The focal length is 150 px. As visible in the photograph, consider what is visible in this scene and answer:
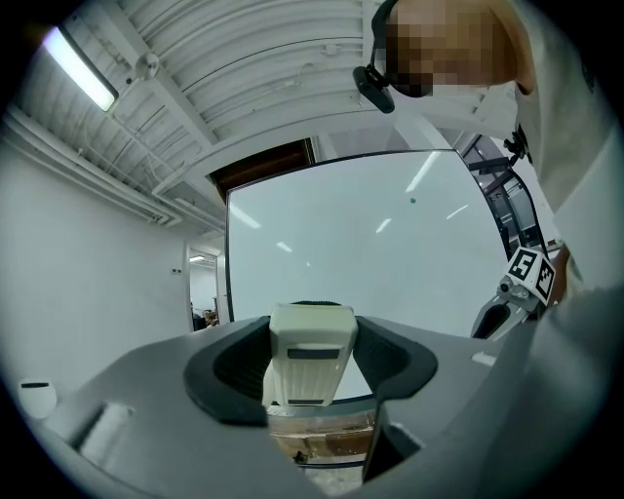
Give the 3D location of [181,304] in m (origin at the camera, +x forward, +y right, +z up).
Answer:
(1.995, -2.268, -0.995)

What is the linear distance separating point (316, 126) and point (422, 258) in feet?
4.843

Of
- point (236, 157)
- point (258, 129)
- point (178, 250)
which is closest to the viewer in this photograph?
point (258, 129)

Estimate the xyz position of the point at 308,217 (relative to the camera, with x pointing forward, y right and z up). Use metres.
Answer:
(0.523, -0.010, 0.109)

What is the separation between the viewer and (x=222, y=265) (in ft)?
10.203

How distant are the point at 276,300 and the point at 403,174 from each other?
0.684m

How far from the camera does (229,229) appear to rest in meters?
0.565

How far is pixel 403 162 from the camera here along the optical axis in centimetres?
51.9

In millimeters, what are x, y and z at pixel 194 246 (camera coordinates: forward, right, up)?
(2576, -2409, 40)

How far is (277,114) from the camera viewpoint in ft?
3.943

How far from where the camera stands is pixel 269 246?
1.707 feet

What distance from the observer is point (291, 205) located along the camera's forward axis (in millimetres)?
547

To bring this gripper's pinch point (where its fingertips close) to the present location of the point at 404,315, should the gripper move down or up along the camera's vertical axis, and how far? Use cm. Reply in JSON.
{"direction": "down", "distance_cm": 16.1}

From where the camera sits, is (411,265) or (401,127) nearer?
(411,265)

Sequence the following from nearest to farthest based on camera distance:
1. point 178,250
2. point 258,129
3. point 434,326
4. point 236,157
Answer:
point 434,326
point 258,129
point 236,157
point 178,250

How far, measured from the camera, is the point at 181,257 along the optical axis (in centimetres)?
223.1

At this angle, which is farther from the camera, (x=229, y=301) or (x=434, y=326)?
(x=229, y=301)

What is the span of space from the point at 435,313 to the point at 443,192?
47.3 cm

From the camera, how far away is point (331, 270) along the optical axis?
46.8cm

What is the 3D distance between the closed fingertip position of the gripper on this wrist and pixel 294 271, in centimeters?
38.1

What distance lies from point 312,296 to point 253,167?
1754mm

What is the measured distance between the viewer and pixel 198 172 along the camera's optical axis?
4.486 ft

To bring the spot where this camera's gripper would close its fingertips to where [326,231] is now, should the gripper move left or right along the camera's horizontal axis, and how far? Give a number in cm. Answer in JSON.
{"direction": "right", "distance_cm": 4.3}

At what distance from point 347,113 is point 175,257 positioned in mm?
3301

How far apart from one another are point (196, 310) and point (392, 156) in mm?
5218

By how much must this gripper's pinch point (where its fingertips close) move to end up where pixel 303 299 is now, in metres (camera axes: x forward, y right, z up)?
(0.350, -0.032, -0.114)

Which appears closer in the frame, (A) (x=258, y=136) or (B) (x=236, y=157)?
(A) (x=258, y=136)
